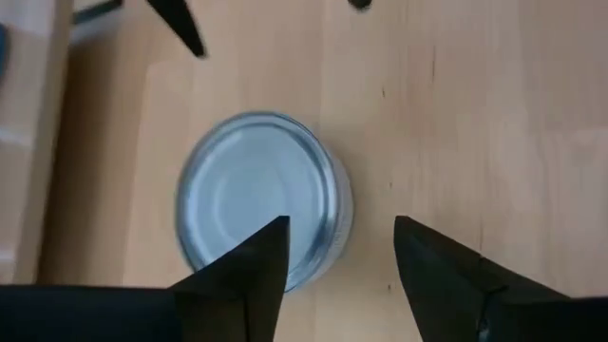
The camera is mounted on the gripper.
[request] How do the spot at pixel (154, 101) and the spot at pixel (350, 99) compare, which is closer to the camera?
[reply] The spot at pixel (350, 99).
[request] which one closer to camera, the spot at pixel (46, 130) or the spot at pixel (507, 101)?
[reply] The spot at pixel (507, 101).
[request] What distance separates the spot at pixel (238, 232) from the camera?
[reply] Approximately 0.140 m.
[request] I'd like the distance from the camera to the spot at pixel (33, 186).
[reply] Approximately 0.194 m.
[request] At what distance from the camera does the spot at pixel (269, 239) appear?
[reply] Approximately 0.080 m.
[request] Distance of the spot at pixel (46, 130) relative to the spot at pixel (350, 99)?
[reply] Approximately 0.201 m.
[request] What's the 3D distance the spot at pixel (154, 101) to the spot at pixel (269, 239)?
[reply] Approximately 0.182 m.
